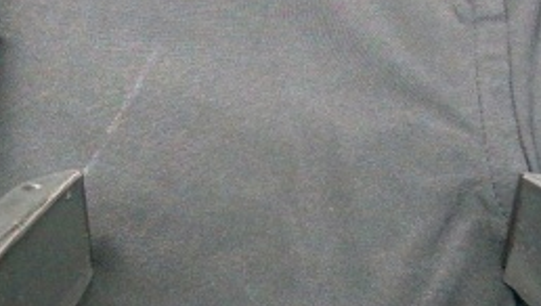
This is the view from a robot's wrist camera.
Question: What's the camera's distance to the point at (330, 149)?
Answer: 12.9 cm

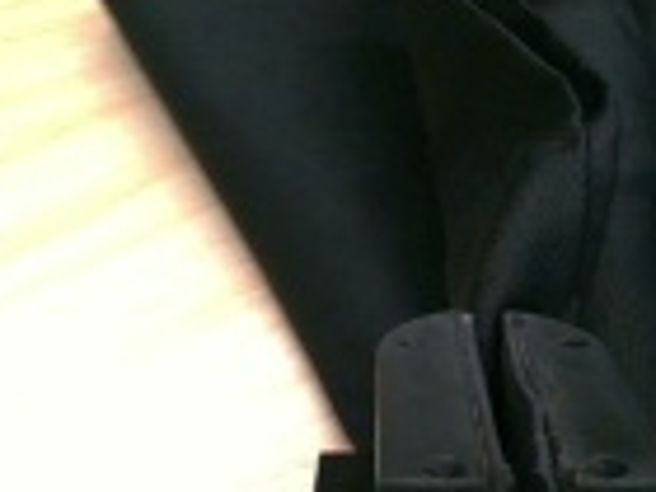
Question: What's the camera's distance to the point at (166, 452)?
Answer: 16.2 cm

